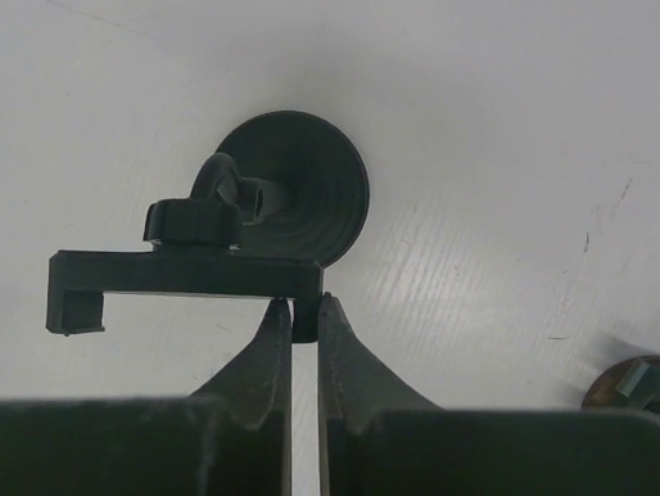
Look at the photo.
How far away from the viewer does the spot at pixel <388, 71> sit? No need to be exact.

~0.34 meters.

Find the depth of the spot at pixel <3, 90>. No need to be exact.

~0.35 meters.

Compute the depth of the spot at pixel <641, 25> in camera coordinates. No need to be exact.

~0.33 meters.

What's the depth to the spot at pixel <346, 177>? No need to be exact.

~0.33 meters.

Measure how far the spot at pixel <123, 351> and the spot at pixel <388, 71> are from each other. No need to be exact.

~0.27 meters.

From the spot at pixel <3, 90>, how far is the spot at pixel <346, 177>? No need to be exact.

~0.25 meters.

depth of the spot at pixel <123, 351>
No need to be exact.

~0.36 meters.

